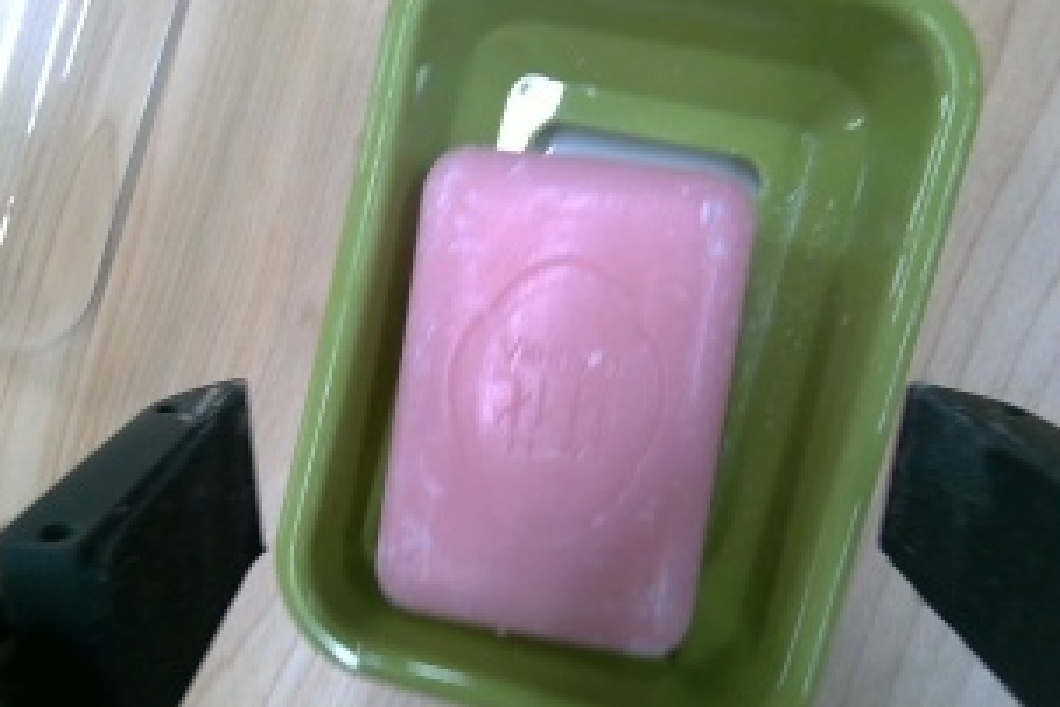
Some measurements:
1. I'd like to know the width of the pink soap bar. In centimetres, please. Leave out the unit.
4.9
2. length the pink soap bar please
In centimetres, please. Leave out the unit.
7.3
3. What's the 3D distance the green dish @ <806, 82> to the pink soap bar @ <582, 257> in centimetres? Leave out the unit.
5.1
